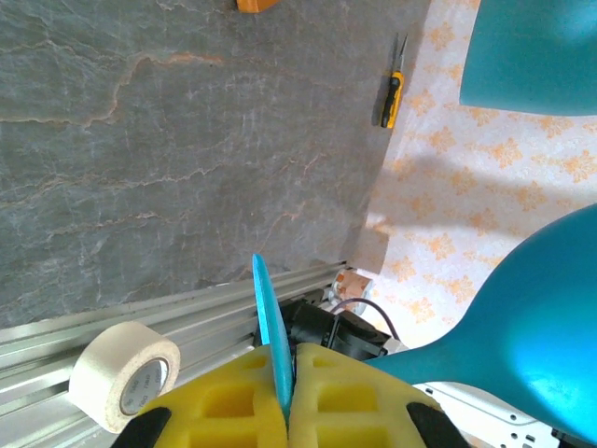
Q: Depth-wise, the surface at x=98, y=133 or the surface at x=524, y=385: which comes first?
A: The surface at x=524, y=385 is in front.
Q: 40 cm: is the surface at x=144, y=262 farther than that from the camera? Return a boolean.
A: false
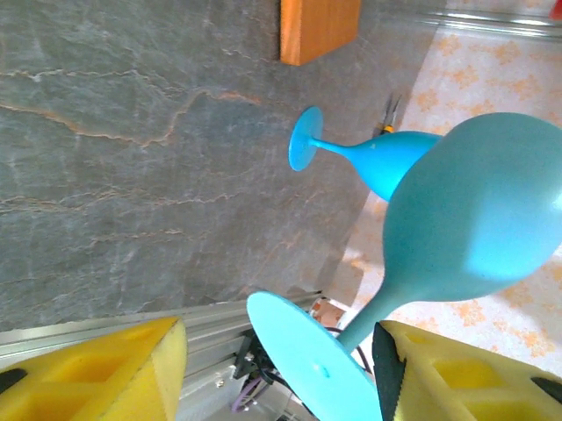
Q: Depth-wise, the surface at x=263, y=384 or the surface at x=115, y=120: which comes first?
A: The surface at x=115, y=120 is in front.
Q: 100 cm: is the surface at x=480, y=73 farther than that from the camera? Return a boolean.
A: false
